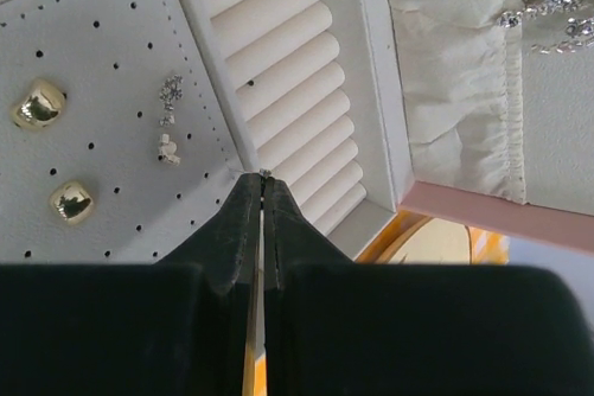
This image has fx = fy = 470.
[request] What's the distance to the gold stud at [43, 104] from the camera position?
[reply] 113 millimeters.
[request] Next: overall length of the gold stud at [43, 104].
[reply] 13 millimeters.
